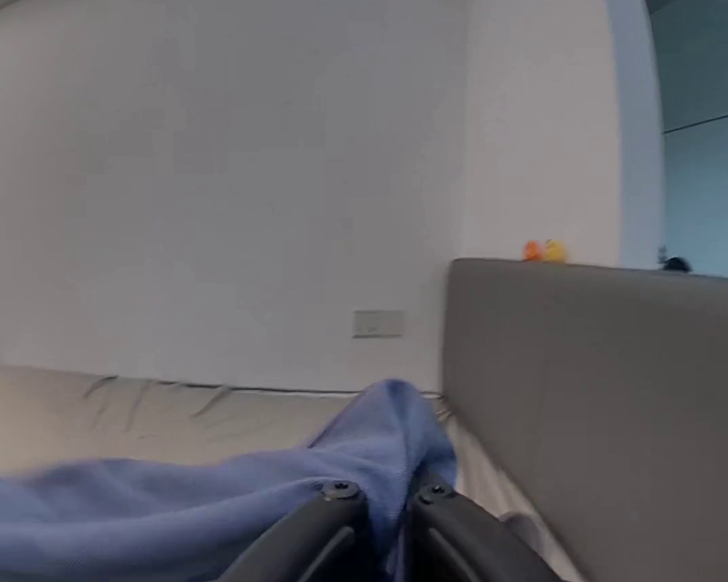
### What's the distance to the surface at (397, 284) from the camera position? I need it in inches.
53.8 in.

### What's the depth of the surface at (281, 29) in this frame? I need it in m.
1.281 m.

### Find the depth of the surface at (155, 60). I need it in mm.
1252 mm.

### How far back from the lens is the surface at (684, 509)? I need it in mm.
289 mm.

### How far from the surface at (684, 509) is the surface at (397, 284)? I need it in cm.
113.8 cm.

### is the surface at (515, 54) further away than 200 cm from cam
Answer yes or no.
No.

